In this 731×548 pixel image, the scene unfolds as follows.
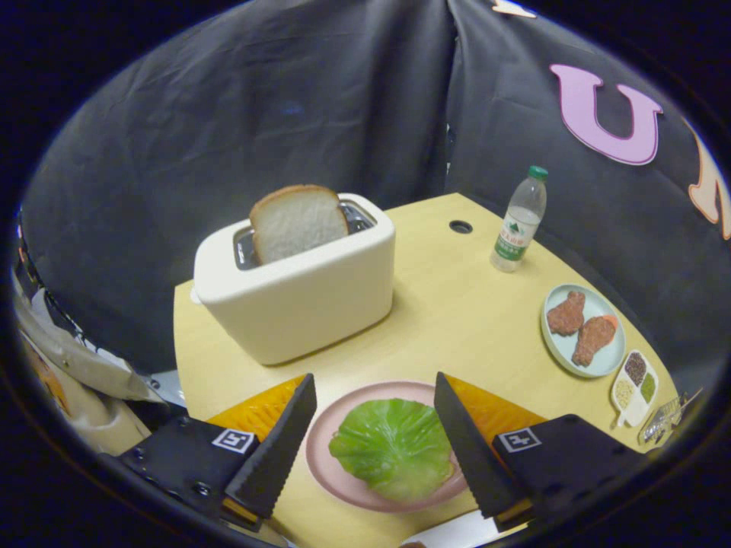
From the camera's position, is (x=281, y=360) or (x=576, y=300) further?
(x=576, y=300)

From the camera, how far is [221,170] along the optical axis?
0.483 m

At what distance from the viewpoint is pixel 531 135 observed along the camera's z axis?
412 millimetres

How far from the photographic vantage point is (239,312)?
206 millimetres

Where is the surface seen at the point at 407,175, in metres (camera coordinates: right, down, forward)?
(0.125, -0.351, 0.708)

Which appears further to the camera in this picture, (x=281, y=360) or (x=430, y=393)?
(x=281, y=360)

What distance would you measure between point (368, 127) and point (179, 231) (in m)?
0.595

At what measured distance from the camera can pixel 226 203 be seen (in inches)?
21.64

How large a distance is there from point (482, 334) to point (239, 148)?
0.668 metres

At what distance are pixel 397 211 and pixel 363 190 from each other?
18.0cm

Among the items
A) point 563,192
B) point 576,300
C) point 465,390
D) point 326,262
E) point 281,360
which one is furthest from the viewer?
point 563,192

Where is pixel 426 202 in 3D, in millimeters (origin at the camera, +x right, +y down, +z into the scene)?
(162, -222, 634)

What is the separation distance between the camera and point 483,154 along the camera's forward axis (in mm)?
569

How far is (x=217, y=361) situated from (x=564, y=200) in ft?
2.571

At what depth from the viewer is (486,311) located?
0.365 m

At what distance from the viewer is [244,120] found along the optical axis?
1.373ft

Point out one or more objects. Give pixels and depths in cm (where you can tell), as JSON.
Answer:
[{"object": "bread slice", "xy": [297, 221], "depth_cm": 22.5}, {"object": "pink plate", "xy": [336, 473]}, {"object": "toaster", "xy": [298, 289], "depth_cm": 22.2}, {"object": "leafy greens", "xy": [394, 447]}, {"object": "table", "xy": [458, 319], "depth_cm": 35.9}]

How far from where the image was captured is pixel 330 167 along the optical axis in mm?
601
